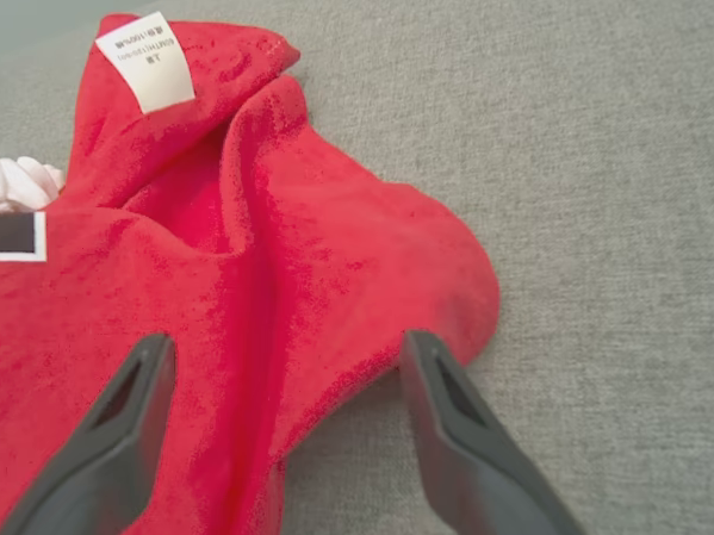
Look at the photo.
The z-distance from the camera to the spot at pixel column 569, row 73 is 213 millimetres.
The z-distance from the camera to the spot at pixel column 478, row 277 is 156 millimetres.
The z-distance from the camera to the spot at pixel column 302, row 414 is 128 millimetres.
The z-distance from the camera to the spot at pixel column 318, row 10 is 299 millimetres.
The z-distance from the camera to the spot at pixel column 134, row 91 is 196 millimetres.
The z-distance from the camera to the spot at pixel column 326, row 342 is 138 millimetres.
